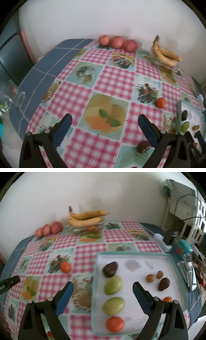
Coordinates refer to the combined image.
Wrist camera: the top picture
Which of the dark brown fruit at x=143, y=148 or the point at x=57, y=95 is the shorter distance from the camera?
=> It's the dark brown fruit at x=143, y=148.
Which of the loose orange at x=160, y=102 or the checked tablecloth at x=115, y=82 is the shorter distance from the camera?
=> It's the loose orange.
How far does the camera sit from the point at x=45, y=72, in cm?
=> About 29.5 centimeters.
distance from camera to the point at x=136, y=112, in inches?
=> It's roughly 8.3 inches from the lens.
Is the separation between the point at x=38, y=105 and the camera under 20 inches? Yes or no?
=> Yes
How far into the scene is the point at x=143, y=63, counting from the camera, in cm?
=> Somewhere near 32.9 centimeters.
